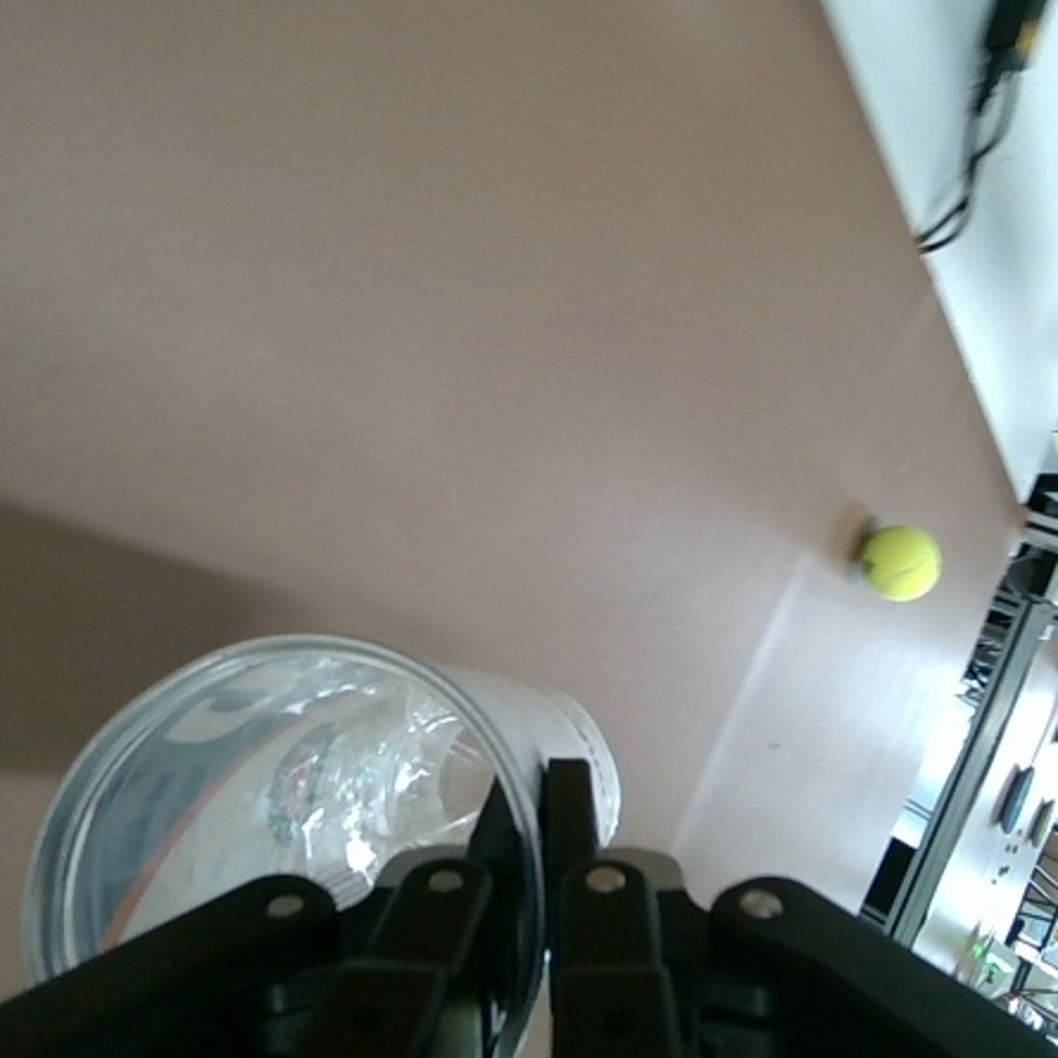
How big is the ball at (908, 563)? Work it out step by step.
True size ≈ 6.6 cm
Edge pixels: (861, 563), (940, 563)
Apparent size = 940 - 861 = 79 px
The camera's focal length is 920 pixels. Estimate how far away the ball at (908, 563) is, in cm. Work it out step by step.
Distance = focal length × true size / apparent size = 920 × 6.6 / 79 = 76.9 cm
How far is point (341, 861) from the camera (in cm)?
21.3
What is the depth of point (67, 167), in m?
0.237
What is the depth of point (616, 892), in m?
0.116
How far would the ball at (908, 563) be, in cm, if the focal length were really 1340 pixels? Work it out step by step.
Distance = focal length × true size / apparent size = 1340 × 6.6 / 79 = 111.9 cm
